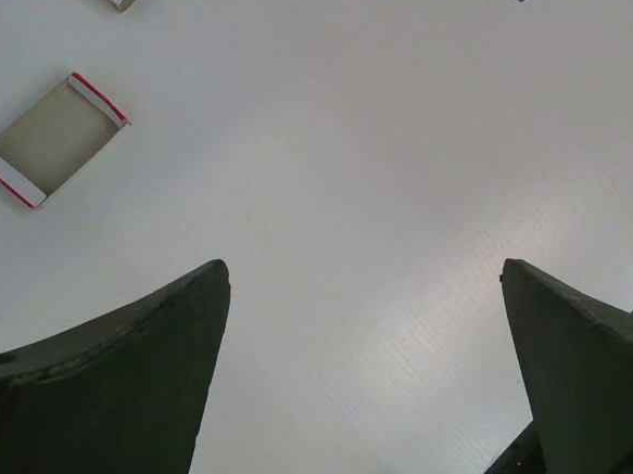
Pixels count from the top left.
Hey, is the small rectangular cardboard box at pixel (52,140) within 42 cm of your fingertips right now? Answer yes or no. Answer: Yes
